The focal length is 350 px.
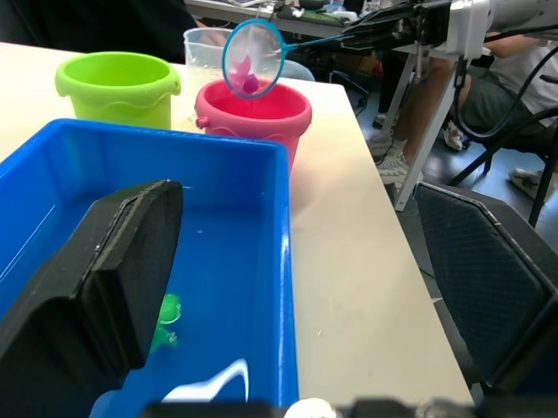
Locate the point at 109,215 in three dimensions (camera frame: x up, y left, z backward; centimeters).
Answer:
(-0.1, 3.3, -6.8)

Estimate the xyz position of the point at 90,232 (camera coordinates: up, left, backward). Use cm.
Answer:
(-0.4, 3.4, -6.3)

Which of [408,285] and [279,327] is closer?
[279,327]

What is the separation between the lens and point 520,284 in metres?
0.061

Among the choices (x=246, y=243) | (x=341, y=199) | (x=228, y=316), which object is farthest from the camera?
(x=341, y=199)

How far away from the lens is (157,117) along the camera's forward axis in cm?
34.8

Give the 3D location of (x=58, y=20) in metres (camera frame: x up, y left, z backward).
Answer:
(0.481, 0.564, -0.882)

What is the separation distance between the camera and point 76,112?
33.2cm

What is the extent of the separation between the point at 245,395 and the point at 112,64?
36.4 centimetres

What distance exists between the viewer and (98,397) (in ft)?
0.210

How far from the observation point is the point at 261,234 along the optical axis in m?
0.301

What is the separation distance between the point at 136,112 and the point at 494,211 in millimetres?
327

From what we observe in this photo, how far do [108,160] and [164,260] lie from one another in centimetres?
25.4

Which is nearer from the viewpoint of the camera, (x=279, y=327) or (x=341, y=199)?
(x=279, y=327)

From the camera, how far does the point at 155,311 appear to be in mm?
75

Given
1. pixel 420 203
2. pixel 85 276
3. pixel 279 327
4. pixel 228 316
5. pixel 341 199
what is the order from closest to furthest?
pixel 85 276, pixel 420 203, pixel 279 327, pixel 228 316, pixel 341 199

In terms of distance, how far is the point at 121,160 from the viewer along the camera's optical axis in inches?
11.73

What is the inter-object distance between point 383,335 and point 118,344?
0.762ft

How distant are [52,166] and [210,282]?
0.500 ft

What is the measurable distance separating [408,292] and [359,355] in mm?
84

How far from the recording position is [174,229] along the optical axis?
9.1 cm

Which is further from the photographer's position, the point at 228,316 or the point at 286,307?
the point at 228,316

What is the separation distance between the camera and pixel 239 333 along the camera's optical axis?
225 millimetres
